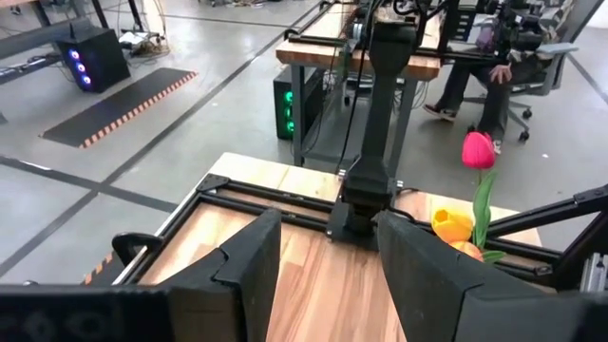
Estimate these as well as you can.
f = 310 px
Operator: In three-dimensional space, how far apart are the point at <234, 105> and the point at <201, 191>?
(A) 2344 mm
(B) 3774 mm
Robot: A
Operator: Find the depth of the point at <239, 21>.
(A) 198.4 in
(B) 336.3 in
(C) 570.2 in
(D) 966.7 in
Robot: A
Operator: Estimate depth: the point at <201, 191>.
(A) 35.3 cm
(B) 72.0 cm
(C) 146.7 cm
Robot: B
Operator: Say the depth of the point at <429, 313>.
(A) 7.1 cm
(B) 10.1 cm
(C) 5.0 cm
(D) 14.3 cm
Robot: A
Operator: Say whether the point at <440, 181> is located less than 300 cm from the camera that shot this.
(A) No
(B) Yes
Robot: B
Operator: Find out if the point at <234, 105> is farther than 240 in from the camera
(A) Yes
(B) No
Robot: B
